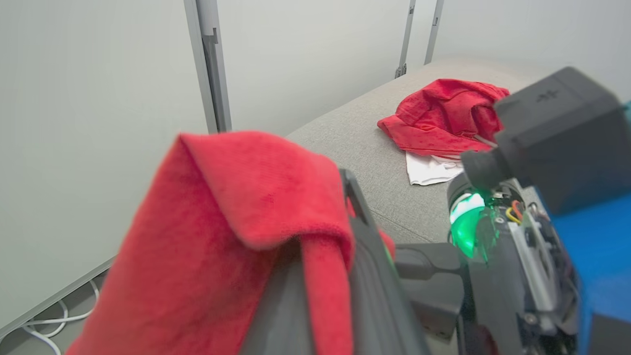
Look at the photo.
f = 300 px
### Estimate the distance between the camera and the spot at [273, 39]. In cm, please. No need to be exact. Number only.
82

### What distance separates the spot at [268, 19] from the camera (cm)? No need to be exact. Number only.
78

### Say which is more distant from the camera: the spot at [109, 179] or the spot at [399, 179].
spot at [109, 179]

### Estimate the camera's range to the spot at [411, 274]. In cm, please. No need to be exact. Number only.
13

